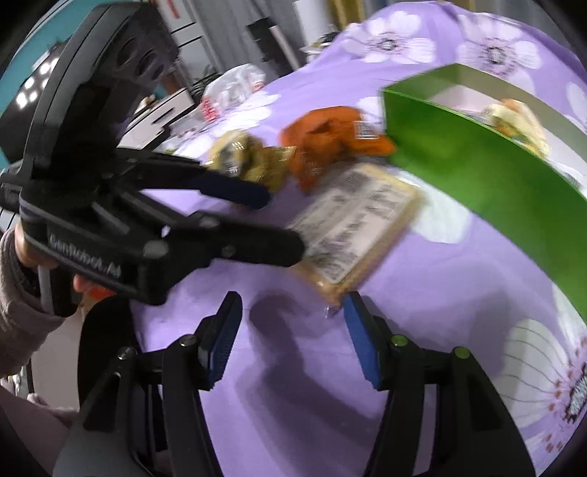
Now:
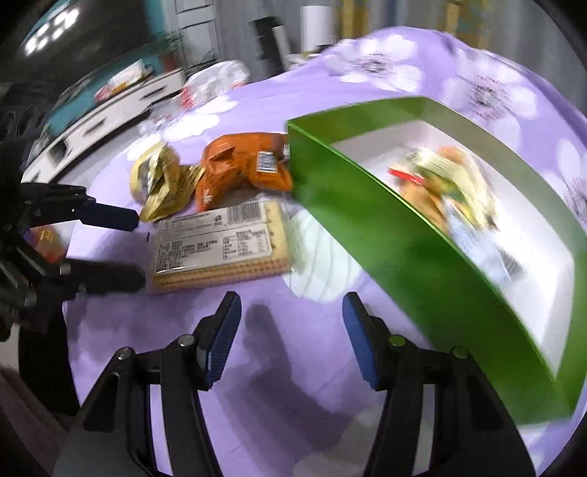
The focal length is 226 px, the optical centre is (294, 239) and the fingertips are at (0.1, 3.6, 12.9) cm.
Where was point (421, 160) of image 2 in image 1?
[495, 111]
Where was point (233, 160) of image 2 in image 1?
[332, 132]
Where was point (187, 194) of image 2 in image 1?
[279, 175]
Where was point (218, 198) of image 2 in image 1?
[320, 171]
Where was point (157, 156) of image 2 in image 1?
[239, 140]
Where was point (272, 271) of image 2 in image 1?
[408, 226]
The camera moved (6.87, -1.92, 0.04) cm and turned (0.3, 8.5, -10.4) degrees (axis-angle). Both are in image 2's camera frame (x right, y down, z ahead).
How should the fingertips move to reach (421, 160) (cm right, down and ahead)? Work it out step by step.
In image 1: (495, 111)
Lens distortion: too large to triangulate
Depth ≈ 12.0 cm
Right of the camera ≈ 8.0 cm
Down from the camera ≈ -5.0 cm
From the fingertips = (right, down, depth) − fingertips = (8.0, -5.0, 12.0) − (0.1, 3.6, 12.9) = (7.9, -8.6, -0.9) cm
Between the fingers? no
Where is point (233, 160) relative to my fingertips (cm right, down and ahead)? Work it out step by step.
In image 1: (332, 132)
Lens distortion: too large to triangulate
Depth ≈ 16.8 cm
Right of the camera ≈ -4.9 cm
Down from the camera ≈ -6.3 cm
From the fingertips = (right, down, depth) − fingertips = (-4.9, -6.3, 16.8) − (0.1, 3.6, 12.9) = (-5.0, -9.9, 3.9) cm
Between the fingers? no
